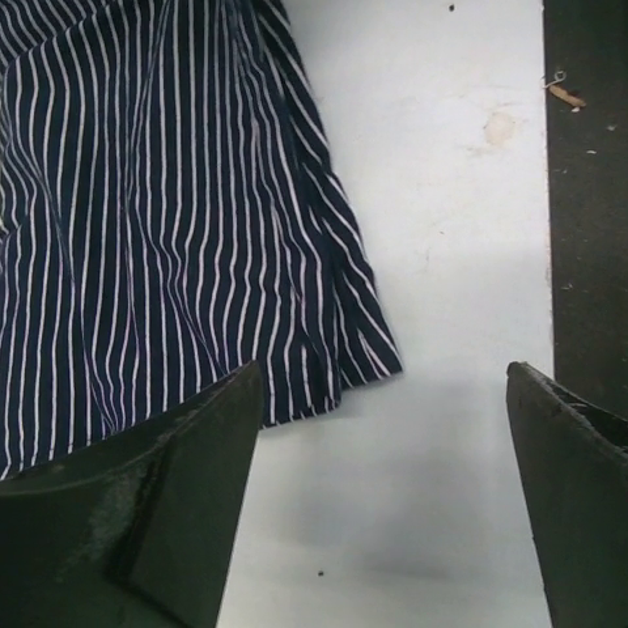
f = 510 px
What lateral correction lines the TCP up with the cloth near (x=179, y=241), in centimetres? Use signs: + is right.
Answer:
-8.7
Does the TCP fall short of the cloth after 5 centimeters along its heading?
Answer:
Yes.
